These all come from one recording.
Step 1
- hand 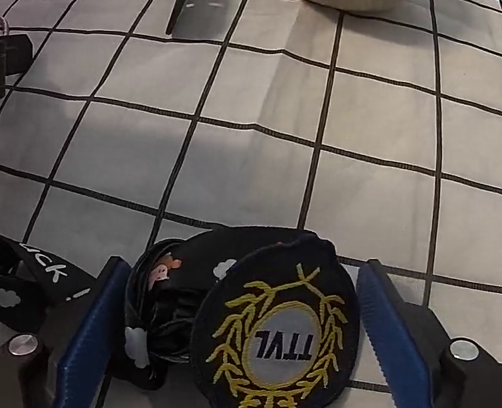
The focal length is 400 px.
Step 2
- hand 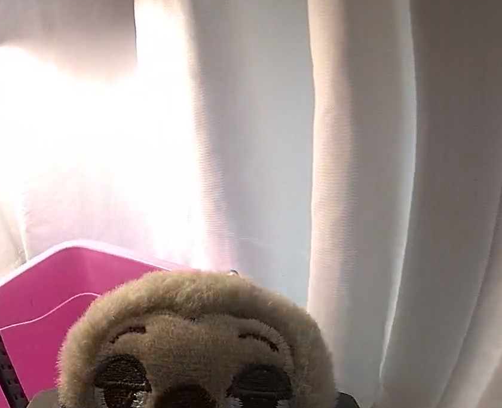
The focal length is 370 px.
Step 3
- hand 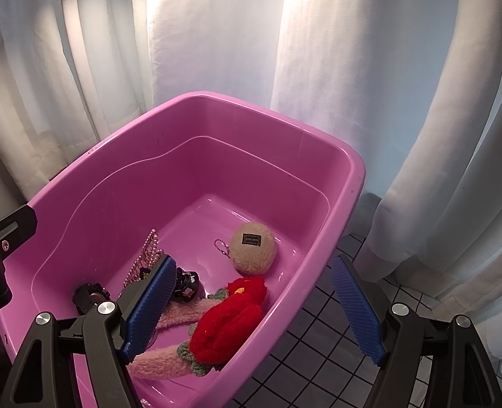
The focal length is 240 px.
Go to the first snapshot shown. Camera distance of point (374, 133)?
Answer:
5.6 inches
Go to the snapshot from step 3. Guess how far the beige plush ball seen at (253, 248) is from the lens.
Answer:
13.0 inches
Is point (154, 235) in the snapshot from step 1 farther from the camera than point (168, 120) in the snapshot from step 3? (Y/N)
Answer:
N
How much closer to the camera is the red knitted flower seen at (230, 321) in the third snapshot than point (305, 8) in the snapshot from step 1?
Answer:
1.0 inches
